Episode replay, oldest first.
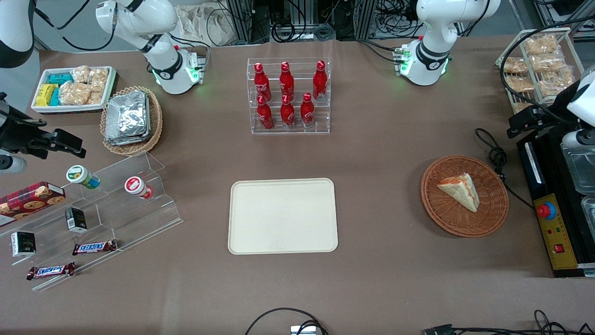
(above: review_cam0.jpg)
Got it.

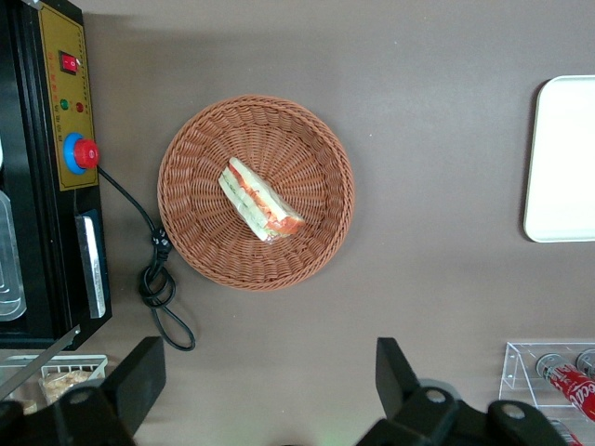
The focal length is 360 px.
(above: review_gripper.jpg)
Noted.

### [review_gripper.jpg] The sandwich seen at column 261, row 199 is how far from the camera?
19.4 inches

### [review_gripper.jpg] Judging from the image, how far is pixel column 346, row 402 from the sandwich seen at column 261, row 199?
17.1 inches

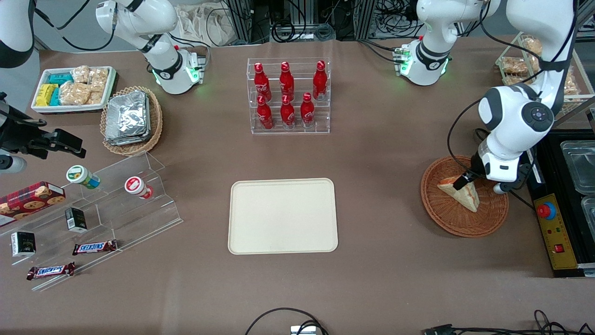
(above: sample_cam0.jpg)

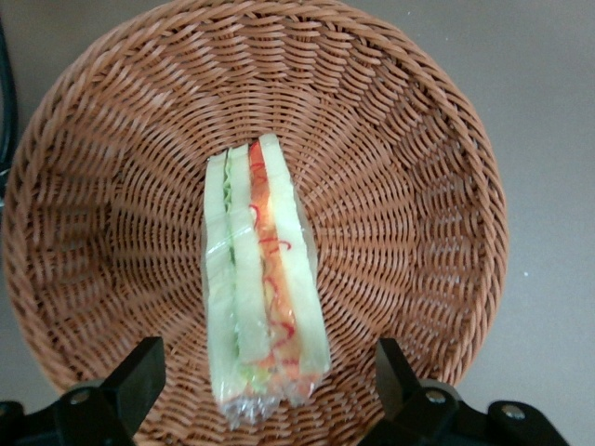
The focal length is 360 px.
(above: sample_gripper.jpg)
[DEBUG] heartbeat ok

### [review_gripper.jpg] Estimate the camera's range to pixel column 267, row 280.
22.5 inches

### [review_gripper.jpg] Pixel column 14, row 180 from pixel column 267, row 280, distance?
14.1 inches

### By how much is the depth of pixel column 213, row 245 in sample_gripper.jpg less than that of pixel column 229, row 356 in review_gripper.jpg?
18.5 inches

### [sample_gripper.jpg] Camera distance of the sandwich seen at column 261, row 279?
6.5 inches

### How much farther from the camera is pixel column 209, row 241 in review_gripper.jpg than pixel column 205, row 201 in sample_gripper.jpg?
15.0 inches

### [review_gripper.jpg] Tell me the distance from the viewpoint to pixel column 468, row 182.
23.3 inches

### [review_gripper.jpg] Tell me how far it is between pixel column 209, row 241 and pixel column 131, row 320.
8.4 inches

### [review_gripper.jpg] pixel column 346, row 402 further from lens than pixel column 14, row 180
Yes

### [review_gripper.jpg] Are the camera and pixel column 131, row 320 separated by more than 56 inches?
No

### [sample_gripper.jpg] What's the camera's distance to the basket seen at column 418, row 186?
9.8 inches

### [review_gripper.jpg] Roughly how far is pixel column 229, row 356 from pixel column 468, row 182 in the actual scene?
20.3 inches

